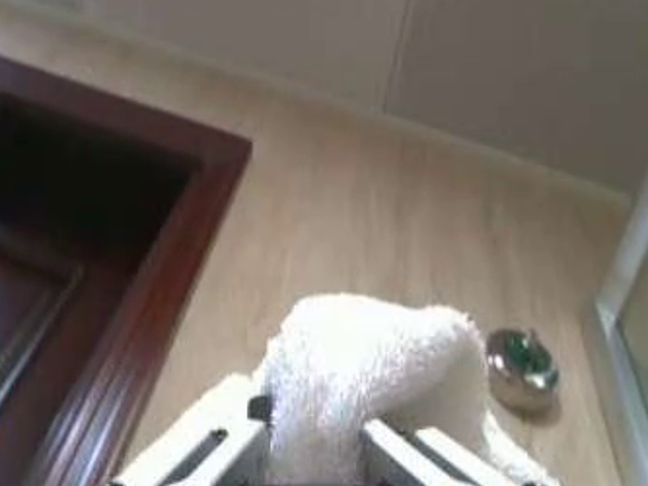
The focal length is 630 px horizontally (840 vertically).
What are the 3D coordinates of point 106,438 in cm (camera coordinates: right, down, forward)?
(-20.7, 13.9, 59.0)

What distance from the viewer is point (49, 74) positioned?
40.39 inches

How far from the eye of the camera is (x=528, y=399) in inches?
31.07

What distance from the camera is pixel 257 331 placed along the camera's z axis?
767 mm

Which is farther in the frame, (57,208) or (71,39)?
(71,39)

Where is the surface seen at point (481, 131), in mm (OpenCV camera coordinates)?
(291, -158, 1208)

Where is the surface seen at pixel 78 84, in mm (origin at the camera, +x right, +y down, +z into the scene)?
(-413, -200, 1028)

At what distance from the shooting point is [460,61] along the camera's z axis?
116.5 cm

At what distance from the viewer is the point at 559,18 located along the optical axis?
1118mm

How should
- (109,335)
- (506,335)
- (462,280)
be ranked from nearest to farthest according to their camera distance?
(109,335) < (506,335) < (462,280)

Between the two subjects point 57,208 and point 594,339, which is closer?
point 594,339

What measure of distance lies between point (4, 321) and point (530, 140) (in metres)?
0.921

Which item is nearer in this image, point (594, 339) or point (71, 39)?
point (594, 339)

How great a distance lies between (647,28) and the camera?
3.630 ft

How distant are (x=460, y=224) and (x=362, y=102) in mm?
281

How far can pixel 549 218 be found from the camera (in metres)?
1.139

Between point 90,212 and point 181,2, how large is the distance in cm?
37.6

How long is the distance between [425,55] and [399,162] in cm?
15.8

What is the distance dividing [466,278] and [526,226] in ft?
0.695

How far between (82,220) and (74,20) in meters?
0.398

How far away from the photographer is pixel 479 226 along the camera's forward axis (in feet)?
3.508

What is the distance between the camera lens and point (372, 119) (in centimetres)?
122.9

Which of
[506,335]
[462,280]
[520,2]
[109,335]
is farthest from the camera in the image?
[520,2]
